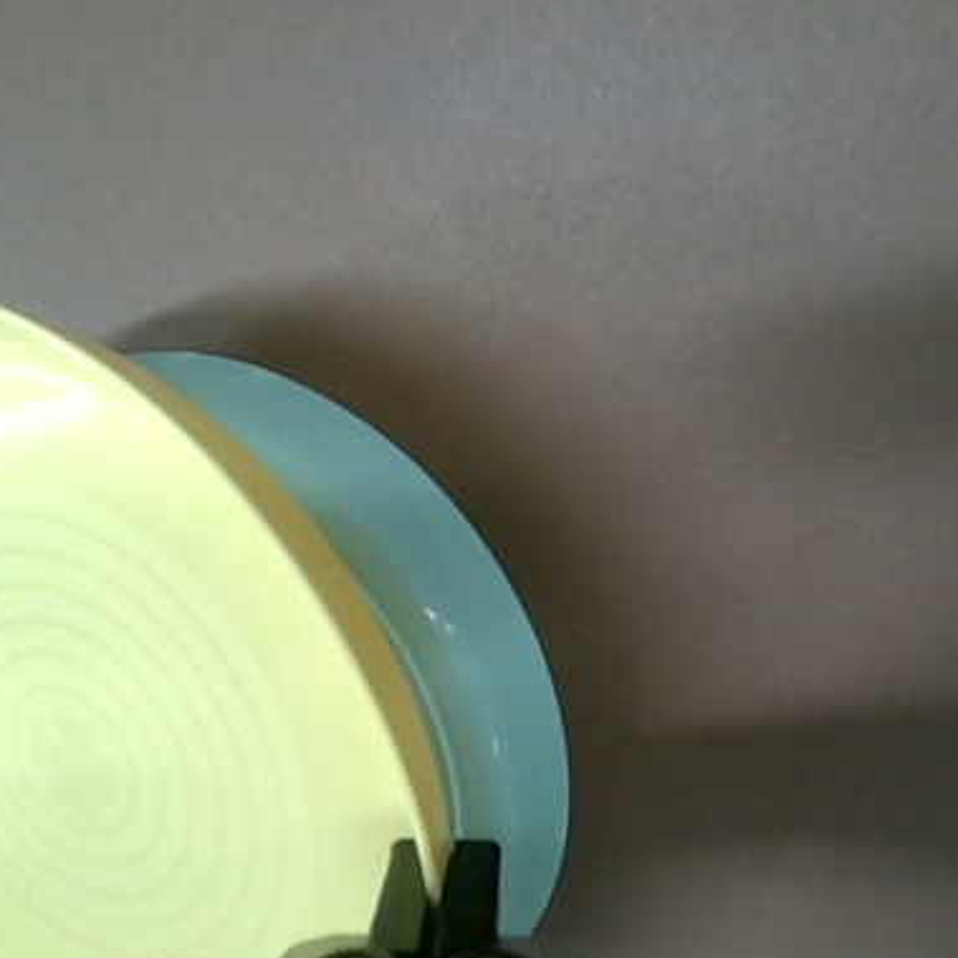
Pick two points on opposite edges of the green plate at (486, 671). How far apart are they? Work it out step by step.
True span ≈ 11.7 cm
Opposite edges: (254, 365), (565, 848)
Apparent span = √((565 - 254)² + (848 - 365)²) = 574 px
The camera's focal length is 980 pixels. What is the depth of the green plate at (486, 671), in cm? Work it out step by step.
Distance from the camera = focal length · true span / apparent span = 980 · 11.7 / 574 = 20.0 cm
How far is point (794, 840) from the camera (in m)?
0.19
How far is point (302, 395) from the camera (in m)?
0.20
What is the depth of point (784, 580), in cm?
17.6
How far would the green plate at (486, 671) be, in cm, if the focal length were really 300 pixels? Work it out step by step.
Distance from the camera = focal length · true span / apparent span = 300 · 11.7 / 574 = 6.1 cm
